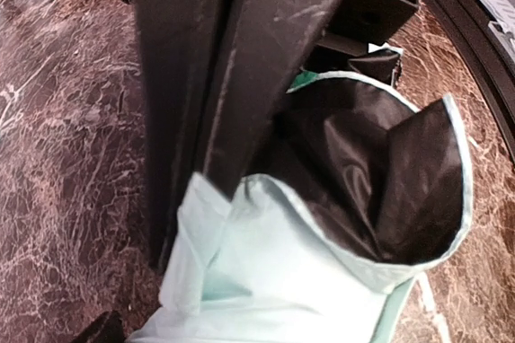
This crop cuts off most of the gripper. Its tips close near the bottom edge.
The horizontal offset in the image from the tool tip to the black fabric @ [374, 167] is 3.2 cm right.
